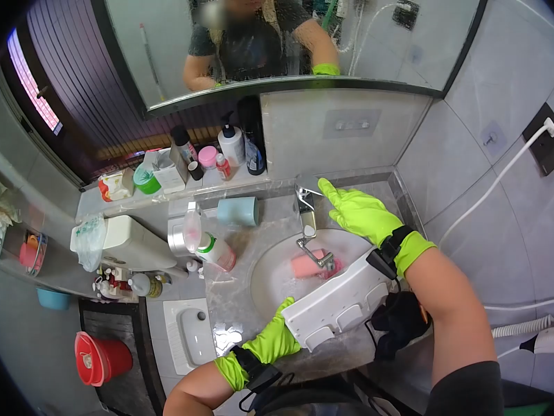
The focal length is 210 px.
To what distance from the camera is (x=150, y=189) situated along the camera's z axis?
0.557 metres

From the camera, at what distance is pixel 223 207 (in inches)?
21.66

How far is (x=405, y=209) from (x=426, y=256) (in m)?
0.354

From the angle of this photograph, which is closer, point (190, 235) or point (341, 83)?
point (190, 235)

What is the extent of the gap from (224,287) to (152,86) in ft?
4.822

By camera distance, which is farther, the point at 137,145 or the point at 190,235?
the point at 137,145

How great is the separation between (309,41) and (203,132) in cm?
44.3

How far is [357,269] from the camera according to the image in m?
0.381

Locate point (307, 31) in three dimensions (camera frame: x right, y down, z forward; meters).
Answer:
(0.090, -0.577, 0.512)

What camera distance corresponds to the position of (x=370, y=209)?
0.365 metres

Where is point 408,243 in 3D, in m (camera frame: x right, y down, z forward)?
(0.209, 0.057, 0.292)

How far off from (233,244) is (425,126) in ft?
1.959

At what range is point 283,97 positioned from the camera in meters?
0.349

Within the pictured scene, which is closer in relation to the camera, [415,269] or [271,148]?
[415,269]

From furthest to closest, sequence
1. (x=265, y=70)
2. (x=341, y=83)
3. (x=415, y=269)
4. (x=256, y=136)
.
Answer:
(x=265, y=70), (x=256, y=136), (x=341, y=83), (x=415, y=269)

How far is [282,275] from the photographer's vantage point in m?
0.660

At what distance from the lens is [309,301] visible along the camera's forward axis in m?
0.372

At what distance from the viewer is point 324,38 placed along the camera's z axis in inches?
20.05

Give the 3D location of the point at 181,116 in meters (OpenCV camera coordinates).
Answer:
(-0.255, -0.240, 0.486)

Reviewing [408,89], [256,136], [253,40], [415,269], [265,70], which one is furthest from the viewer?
[265,70]

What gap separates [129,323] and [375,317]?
1572 mm

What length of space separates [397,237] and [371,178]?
351mm

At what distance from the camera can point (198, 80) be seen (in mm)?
624
